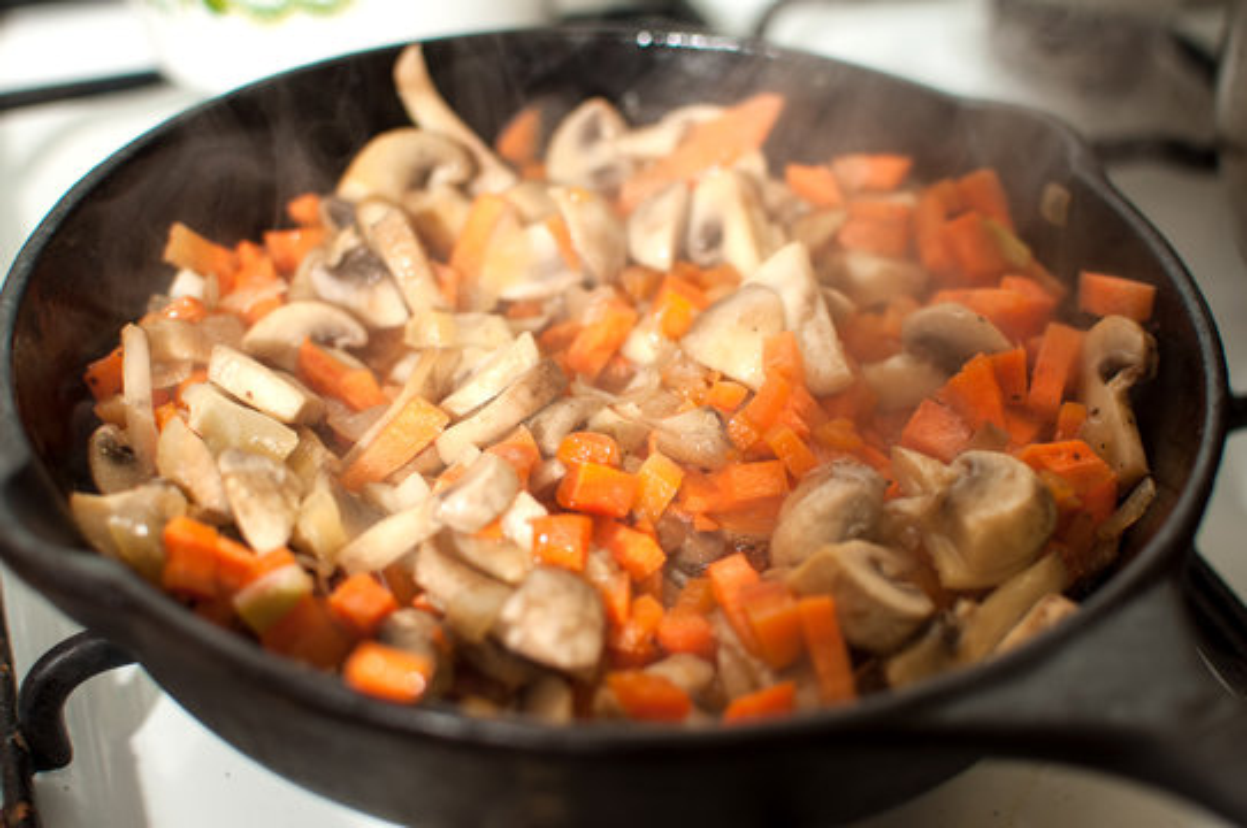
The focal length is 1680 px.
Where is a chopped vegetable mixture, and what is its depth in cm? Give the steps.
Position in the image: (624, 417)
Opposite edges: (100, 417), (1130, 417)
Apparent size = 1130 - 100 = 1030 px
Actual size ≈ 22.3 cm
Distance from the camera = focal length · actual size / apparent size = 1680 · 22.3 / 1030 = 36.4 cm
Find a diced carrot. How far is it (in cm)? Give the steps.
Position in the image: (707, 148)
Opposite edges: (620, 201), (783, 100)
Apparent size = √((783 - 620)² + (201 - 100)²) = 192 px
Actual size ≈ 5.2 cm
Distance from the camera = focal length · actual size / apparent size = 1680 · 5.2 / 192 = 45.5 cm
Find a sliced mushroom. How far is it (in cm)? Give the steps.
Position in the image: (1112, 392)
Opposite edges: (1114, 316), (1123, 486)
Apparent size = √((1123 - 1114)² + (486 - 316)²) = 170 px
Actual size ≈ 3.7 cm
Distance from the camera = focal length · actual size / apparent size = 1680 · 3.7 / 170 = 36.6 cm
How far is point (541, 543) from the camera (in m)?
0.333
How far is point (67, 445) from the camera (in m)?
0.358
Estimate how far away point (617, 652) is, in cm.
33.0
